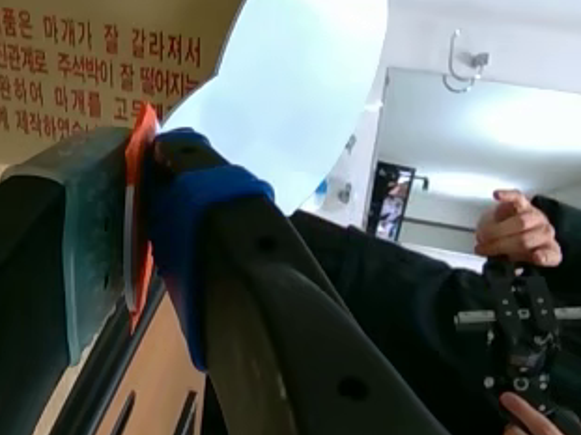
Depth-wise, of the point at column 404, row 140 and the point at column 32, row 30, the nearer is the point at column 32, row 30.
In this image, the depth of the point at column 395, row 21 is roughly 2.57 m.
Relative to the camera, the point at column 219, row 53 sits at a depth of 0.16 m.
The point at column 454, row 118 sits 2.68 m from the camera.
The point at column 55, row 163 is at a depth of 0.10 m.
The actual distance between the point at column 475, row 15 and the point at column 32, row 30 is close to 2.52 m.
The camera sees the point at column 475, row 15 at a depth of 2.50 m.
